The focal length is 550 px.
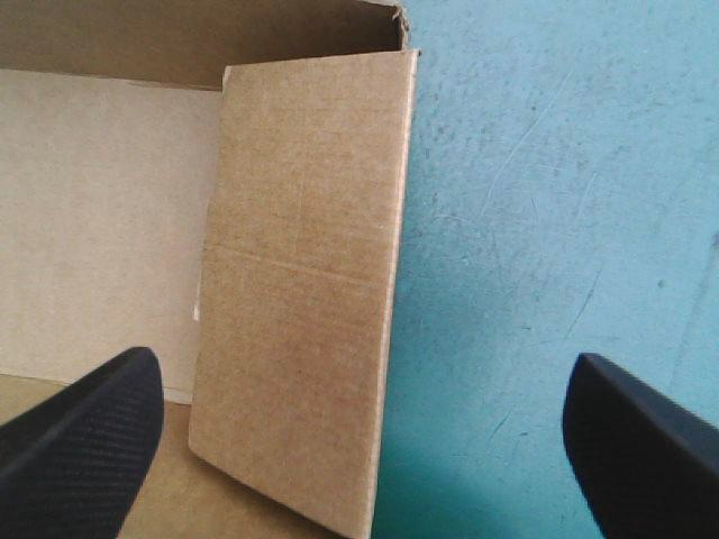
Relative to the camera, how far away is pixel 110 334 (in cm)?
31.1

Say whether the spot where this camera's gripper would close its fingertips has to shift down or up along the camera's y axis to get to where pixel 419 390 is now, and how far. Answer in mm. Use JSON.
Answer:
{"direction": "down", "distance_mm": 48}

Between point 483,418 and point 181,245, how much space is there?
0.191 m

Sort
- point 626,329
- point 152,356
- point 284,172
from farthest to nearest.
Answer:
point 626,329 > point 284,172 > point 152,356

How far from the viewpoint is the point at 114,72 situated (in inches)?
12.18

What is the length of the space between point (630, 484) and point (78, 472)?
0.302 feet

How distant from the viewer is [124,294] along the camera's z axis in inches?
12.28

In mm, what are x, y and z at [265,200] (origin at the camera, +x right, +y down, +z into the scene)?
(-35, -16, 209)

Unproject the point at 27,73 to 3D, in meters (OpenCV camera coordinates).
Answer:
(-0.191, -0.098, 0.323)

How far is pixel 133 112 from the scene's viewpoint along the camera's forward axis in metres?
0.320

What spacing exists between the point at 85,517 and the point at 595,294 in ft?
0.878

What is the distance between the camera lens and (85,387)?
0.322ft

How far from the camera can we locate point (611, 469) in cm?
10.3

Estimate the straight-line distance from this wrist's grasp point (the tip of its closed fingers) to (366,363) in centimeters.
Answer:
5.6

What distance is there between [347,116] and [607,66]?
0.627ft

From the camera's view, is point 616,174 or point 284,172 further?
point 616,174

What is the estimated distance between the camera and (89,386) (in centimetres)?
9.9

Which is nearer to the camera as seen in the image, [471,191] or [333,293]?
[333,293]

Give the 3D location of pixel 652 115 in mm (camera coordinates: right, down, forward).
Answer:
(158, -69, 302)

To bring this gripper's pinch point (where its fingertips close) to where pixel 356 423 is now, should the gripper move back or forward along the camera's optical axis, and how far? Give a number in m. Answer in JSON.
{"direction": "forward", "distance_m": 0.057}

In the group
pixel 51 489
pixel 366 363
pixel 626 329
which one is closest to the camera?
pixel 51 489

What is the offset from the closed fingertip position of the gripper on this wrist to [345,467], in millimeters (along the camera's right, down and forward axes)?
(-5, 41, 60)

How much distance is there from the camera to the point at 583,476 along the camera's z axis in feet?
0.372

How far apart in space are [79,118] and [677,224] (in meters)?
0.335

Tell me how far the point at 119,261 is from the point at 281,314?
6.07 inches

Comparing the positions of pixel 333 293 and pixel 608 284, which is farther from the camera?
pixel 608 284

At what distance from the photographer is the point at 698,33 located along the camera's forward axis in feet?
0.994
